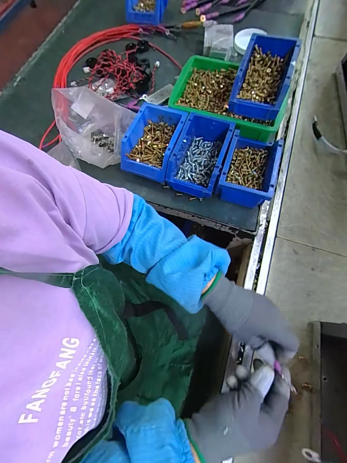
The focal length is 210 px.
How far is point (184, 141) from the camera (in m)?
0.42
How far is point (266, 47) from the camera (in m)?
0.41
